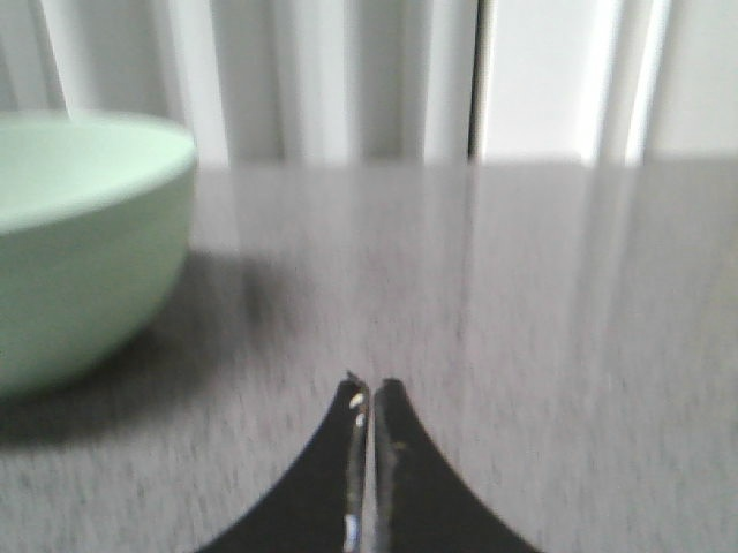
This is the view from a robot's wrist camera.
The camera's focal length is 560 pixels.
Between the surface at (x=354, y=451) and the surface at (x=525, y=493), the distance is 145 millimetres.
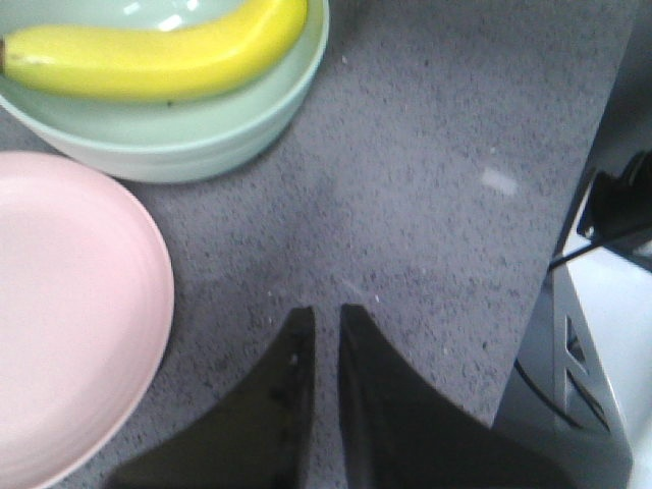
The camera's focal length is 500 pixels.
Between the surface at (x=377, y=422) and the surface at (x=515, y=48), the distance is 425 millimetres.
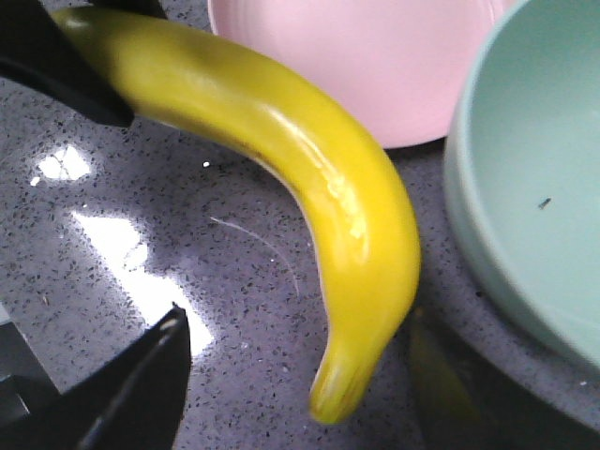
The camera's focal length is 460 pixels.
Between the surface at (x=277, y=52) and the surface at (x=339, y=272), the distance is 191 millimetres.
